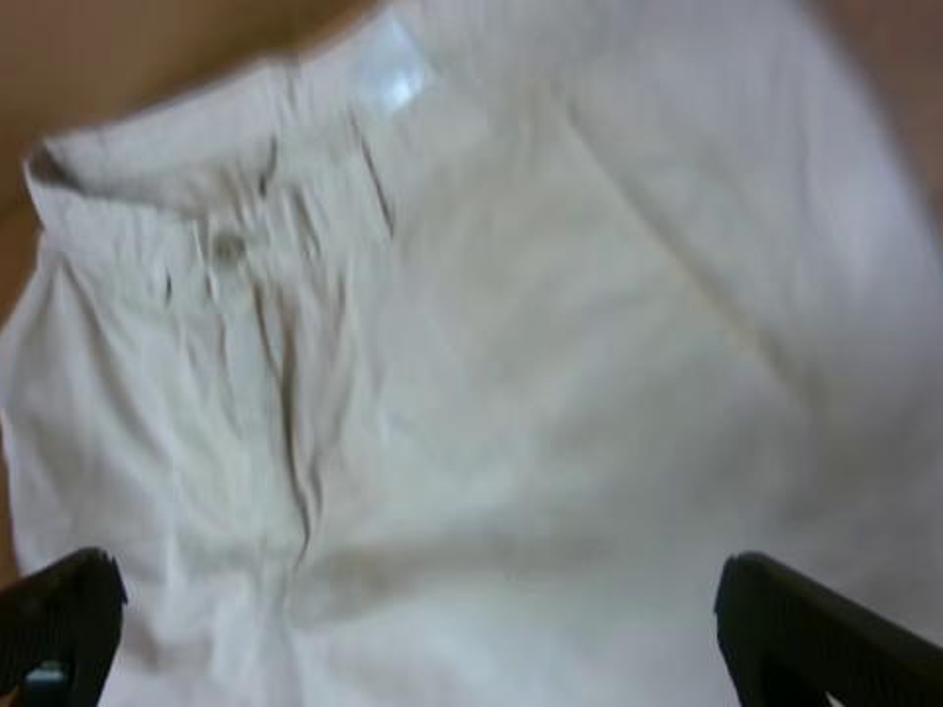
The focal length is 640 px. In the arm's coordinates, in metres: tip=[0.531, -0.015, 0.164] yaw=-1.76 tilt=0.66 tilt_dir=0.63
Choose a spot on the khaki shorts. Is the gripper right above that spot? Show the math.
Khaki shorts: pixel (448, 364)
Spot straight below the gripper: (642, 445)
Offset right in the picture ≈ -0.085 m
Offset up in the picture ≈ 0.030 m
Picture right, in the arm's axes = (cos(yaw), sin(yaw)) = (cos(-1.76), sin(-1.76)) = (-0.188, -0.982)
Picture up, in the arm's axes = (-sin(yaw), cos(yaw)) = (0.982, -0.188)
Move = offset right * picture right + offset up * picture up = -0.085 * (-0.188, -0.982) + 0.030 * (0.982, -0.188) = (0.045, 0.078) m
Target = tip + move = (0.531, -0.015) + (0.045, 0.078) = (0.576, 0.063) m
Length of the move = sqrt(0.045^2 + 0.078^2) = 0.090 m
Lined up (within 0.02 m)? 0.090 >= 0.02, so no
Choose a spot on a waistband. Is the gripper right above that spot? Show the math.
Waistband: pixel (260, 175)
Spot straight below the gripper: (642, 445)
Offset right in the picture ≈ -0.203 m
Offset up in the picture ≈ 0.131 m
Picture right, in the arm's axes = (cos(yaw), sin(yaw)) = (cos(-1.76), sin(-1.76)) = (-0.188, -0.982)
Picture up, in the arm's axes = (-sin(yaw), cos(yaw)) = (0.982, -0.188)
Move = offset right * picture right + offset up * picture up = -0.203 * (-0.188, -0.982) + 0.131 * (0.982, -0.188) = (0.167, 0.175) m
Target = tip + move = (0.531, -0.015) + (0.167, 0.175) = (0.698, 0.160) m
Length of the move = sqrt(0.167^2 + 0.175^2) = 0.242 m
Lined up (within 0.02 m)? 0.242 >= 0.02, so no
